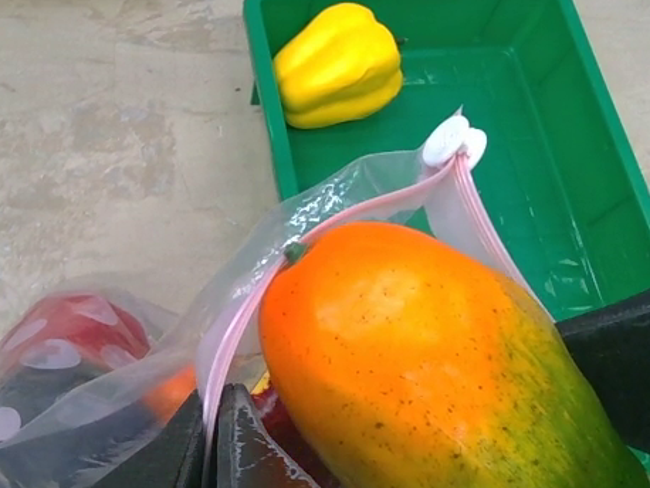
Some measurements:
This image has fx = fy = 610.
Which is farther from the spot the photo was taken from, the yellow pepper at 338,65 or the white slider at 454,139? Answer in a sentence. My answer is the yellow pepper.
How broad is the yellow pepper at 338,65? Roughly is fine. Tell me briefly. Roughly 8 cm.
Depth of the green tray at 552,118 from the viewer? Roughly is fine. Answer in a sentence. It's 47 cm away.
